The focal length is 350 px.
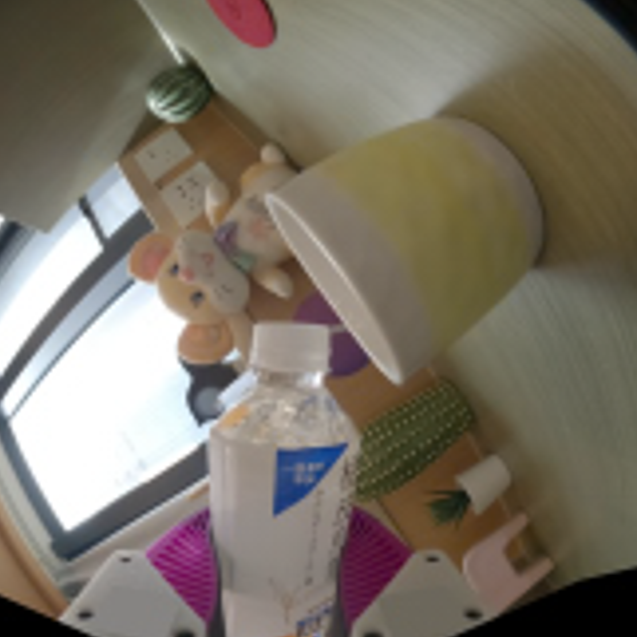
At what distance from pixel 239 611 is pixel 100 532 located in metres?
1.34

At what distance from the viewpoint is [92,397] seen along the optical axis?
1.13 metres

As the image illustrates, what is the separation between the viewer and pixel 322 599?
0.10 metres

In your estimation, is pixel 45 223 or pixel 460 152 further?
pixel 45 223

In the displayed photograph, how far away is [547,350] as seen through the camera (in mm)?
158

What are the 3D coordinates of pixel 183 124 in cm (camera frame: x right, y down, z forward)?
(-22.0, -35.4, 50.9)

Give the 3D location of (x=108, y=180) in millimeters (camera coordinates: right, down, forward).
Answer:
(-806, -593, 1122)

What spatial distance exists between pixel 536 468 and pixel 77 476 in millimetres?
1540

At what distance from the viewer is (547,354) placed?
0.16 meters

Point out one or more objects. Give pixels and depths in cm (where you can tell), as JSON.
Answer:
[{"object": "water bottle", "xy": [286, 480]}, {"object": "pale cup", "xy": [425, 223], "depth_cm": 9.8}]

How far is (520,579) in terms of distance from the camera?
27.8 cm

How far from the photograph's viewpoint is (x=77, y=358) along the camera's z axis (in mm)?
1170

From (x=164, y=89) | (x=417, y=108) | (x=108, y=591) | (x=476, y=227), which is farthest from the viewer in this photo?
(x=164, y=89)

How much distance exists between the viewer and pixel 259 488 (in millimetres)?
91

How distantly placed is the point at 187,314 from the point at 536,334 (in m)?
0.37

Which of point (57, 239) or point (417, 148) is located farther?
point (57, 239)

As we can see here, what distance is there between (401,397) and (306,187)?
0.39 meters

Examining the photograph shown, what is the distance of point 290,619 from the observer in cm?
9.0
